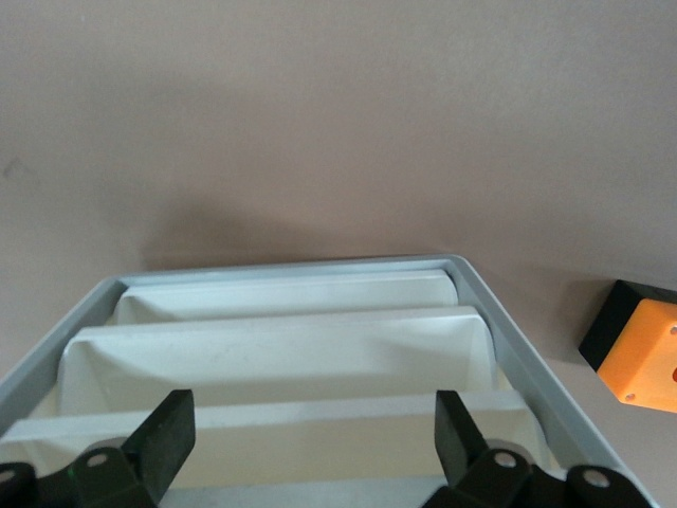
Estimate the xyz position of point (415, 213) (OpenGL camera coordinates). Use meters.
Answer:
(0.056, 0.035, -0.314)

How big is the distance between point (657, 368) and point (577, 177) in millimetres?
153

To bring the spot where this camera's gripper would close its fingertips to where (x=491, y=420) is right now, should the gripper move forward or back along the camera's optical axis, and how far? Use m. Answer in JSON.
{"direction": "forward", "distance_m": 0.026}

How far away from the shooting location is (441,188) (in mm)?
306

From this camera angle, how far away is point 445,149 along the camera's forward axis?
29.3 cm

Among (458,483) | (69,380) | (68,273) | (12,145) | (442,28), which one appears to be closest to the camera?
(458,483)

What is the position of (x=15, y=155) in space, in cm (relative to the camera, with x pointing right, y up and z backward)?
(-23.8, 7.5, -29.6)

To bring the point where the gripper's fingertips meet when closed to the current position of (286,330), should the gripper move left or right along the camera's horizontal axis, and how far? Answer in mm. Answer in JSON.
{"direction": "left", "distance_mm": 24}

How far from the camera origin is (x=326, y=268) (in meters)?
0.318

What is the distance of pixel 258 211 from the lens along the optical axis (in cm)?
31.4

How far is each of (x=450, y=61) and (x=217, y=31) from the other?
0.153m

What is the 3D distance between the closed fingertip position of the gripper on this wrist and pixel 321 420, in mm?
27

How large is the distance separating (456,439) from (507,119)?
0.236 metres

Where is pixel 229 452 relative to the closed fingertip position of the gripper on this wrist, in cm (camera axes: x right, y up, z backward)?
(-4.4, -3.1, -3.1)

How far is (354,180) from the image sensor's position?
303mm

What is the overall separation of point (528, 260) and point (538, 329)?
7.1 centimetres

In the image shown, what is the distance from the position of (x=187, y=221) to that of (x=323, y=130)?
4.97 inches

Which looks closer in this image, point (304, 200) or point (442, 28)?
point (442, 28)

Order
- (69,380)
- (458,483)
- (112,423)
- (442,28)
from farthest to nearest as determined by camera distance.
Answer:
(442,28) → (69,380) → (112,423) → (458,483)

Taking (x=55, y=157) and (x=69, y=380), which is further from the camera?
(x=55, y=157)

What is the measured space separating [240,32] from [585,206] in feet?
0.909

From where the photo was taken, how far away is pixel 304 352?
0.257 meters

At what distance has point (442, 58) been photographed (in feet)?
0.881

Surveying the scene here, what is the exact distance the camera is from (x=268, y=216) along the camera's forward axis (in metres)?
0.315

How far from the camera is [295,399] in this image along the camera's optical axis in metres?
0.271

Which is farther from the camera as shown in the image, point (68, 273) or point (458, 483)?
point (68, 273)

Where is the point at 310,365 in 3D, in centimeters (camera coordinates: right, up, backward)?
(-2.0, -6.8, -26.1)
